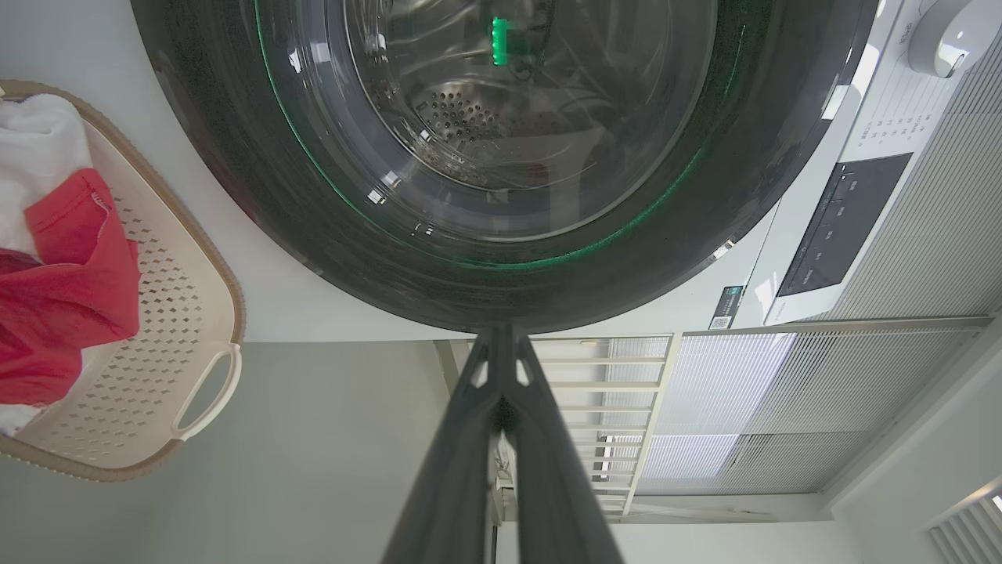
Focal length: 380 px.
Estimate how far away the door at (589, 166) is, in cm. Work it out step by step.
Actual span ≈ 47.7 cm
Endpoints: (208, 166), (803, 166)
Span in pixels = 803 − 208 = 595 px
Distance = focal length × actual span / span in pixels = 380 × 47.7 / 595 = 30.5 cm
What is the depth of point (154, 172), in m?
0.348
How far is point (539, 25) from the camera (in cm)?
30.4
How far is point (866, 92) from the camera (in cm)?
29.5
